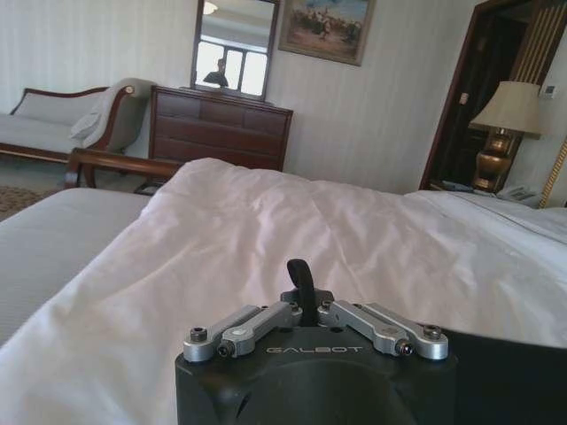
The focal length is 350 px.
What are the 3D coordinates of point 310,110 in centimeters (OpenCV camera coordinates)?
(24.8, -104.8, 342.3)

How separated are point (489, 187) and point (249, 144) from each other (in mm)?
1859

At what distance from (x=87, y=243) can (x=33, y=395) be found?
2.606 feet

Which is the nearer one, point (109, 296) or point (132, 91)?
point (109, 296)

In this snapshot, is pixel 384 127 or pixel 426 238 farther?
pixel 384 127

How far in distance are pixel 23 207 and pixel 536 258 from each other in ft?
8.543

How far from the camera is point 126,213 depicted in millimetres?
1257

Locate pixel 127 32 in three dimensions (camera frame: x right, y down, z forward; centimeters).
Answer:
(-138.7, -162.4, 304.3)

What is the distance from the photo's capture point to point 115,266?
545mm

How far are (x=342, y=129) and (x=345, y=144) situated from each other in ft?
0.515

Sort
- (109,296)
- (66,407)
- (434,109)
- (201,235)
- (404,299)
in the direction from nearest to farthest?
(66,407)
(109,296)
(404,299)
(201,235)
(434,109)

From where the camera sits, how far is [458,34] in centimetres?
333.6

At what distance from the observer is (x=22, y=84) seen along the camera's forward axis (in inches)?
121.38

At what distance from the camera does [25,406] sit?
285 mm

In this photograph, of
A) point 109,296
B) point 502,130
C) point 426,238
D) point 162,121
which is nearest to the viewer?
point 109,296

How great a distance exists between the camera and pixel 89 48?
305.1 centimetres

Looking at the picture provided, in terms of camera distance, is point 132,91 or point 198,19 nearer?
point 132,91

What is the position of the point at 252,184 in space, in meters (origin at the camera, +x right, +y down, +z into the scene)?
(-0.116, -0.117, 1.261)

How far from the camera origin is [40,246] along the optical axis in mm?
938

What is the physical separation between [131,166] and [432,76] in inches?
122.06

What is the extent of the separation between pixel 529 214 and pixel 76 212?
1.675 metres

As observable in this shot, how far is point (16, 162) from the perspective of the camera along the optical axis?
116.09 inches

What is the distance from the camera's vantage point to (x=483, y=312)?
66.5 centimetres
